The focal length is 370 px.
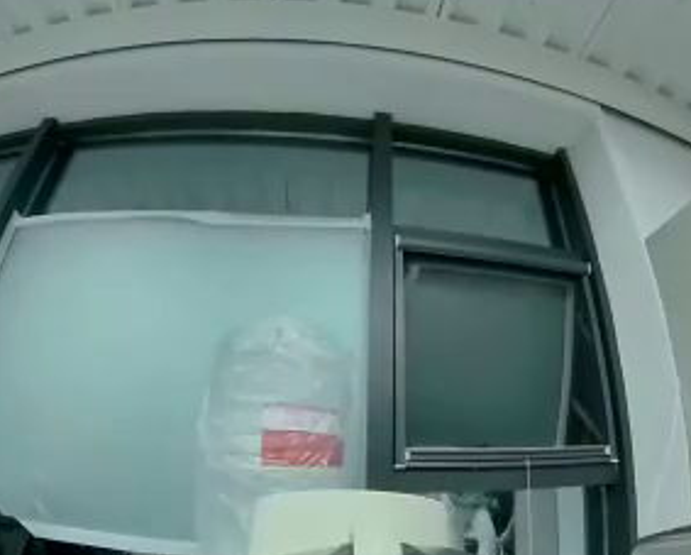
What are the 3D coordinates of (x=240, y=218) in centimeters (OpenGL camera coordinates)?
(-41.6, 23.9, -147.7)

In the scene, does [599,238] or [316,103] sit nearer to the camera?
[599,238]

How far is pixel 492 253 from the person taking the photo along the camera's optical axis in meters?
1.357

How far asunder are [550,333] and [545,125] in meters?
1.003

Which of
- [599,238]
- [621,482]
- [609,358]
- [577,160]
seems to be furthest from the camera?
[577,160]

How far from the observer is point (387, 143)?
1610 mm

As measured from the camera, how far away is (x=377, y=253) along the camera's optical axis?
4.334 feet

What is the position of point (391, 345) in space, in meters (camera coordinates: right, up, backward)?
(0.148, -0.216, -1.154)

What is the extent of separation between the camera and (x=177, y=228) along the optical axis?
57.43 inches

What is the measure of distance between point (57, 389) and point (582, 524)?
2097mm

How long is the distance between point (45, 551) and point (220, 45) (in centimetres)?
206.0

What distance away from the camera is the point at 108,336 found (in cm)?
122.4

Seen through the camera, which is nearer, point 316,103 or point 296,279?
point 296,279

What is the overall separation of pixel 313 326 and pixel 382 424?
21.69 inches

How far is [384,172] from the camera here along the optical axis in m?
1.522

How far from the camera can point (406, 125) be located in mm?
1738

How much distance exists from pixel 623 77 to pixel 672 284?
4.263 ft

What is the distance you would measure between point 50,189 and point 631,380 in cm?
271.5

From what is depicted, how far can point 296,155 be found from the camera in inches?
69.44

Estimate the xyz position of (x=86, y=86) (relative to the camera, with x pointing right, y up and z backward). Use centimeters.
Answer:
(-124.5, 97.6, -158.4)

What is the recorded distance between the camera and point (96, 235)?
1435 millimetres

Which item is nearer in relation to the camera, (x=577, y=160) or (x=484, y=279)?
(x=484, y=279)

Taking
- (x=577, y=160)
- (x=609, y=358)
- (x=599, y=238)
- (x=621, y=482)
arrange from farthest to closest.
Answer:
(x=577, y=160)
(x=599, y=238)
(x=609, y=358)
(x=621, y=482)
